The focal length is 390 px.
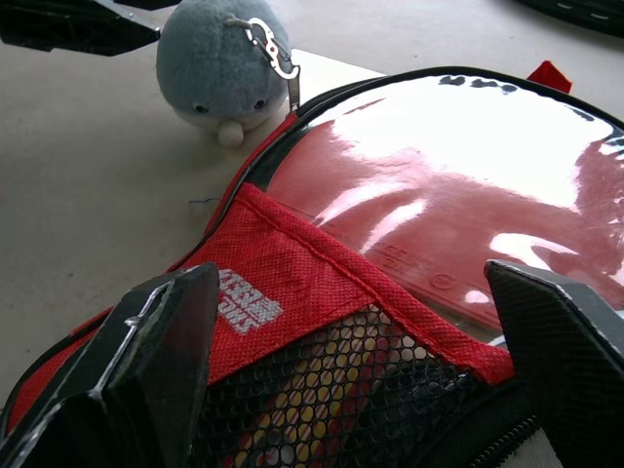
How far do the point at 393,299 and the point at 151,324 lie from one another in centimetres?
7.4

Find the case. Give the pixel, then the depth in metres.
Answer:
[293, 292], 0.124 metres

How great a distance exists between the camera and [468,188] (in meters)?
0.152

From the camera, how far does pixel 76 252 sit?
6.98 inches

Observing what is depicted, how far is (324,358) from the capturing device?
4.39 inches

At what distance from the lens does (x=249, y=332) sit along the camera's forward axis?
117 mm

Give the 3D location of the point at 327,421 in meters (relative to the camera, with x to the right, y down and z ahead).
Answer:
(0.005, 0.050, 0.103)

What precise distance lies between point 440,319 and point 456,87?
13.3 centimetres

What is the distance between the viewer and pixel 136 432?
59mm

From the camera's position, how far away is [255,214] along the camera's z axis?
15.0cm

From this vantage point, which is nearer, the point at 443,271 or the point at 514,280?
the point at 514,280

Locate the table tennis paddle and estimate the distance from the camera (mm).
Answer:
(438,195), 151 mm

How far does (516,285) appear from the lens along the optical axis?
8.4 cm

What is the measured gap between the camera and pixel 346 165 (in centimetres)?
16.6

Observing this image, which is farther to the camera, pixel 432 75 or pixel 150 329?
pixel 432 75

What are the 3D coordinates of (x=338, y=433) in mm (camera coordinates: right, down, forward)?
(8, 53, 102)

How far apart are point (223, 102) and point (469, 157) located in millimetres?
117

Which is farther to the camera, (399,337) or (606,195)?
(606,195)

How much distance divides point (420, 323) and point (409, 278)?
20 mm
